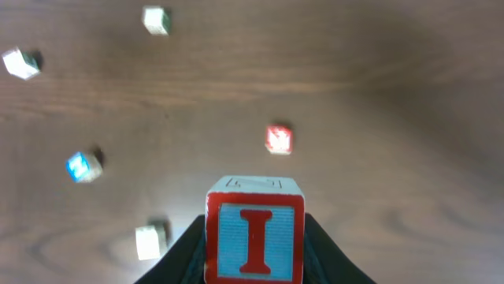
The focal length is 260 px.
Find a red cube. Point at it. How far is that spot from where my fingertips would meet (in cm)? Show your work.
Where the fingertips would meet: pixel (249, 235), depth ≈ 9.5 cm
Red cube: pixel (277, 138), depth ≈ 36.2 cm
Forward = object depth - fingertip depth = 36.2 - 9.5 = 26.7 cm
Right of the fingertips ≈ 4.0 cm
Down from the fingertips ≈ -3.8 cm
Total distance = √(forward² + right² + down²) = √(26.7² + 4.0² + (-3.8)²) = 27.3 cm
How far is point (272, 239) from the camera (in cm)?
7.5
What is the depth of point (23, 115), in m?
0.44
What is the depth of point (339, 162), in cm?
37.9
